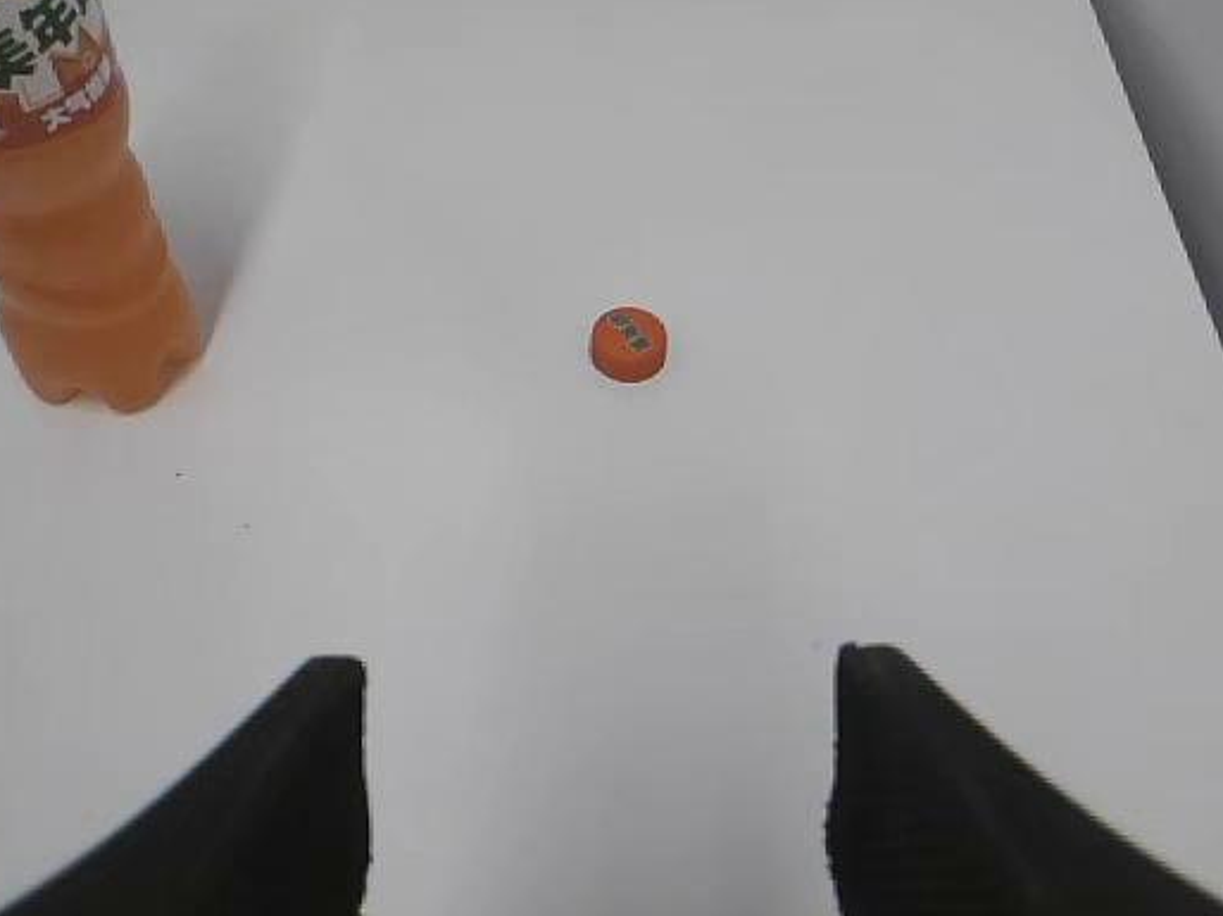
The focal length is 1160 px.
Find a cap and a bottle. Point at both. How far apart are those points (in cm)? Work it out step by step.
Cap: pixel (631, 343), depth: about 42.3 cm
Bottle: pixel (55, 236), depth: about 32.7 cm
Gap across the image: about 16.2 cm
Depth gap = 42.3 - 32.7 = 9.6 cm
Total distance = sqrt(gap across the image^2 + depth gap^2) = sqrt(16.2^2 + 9.6^2) = 18.8 cm
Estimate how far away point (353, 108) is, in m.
0.512
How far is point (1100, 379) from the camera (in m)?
0.454
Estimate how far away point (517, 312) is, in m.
0.450
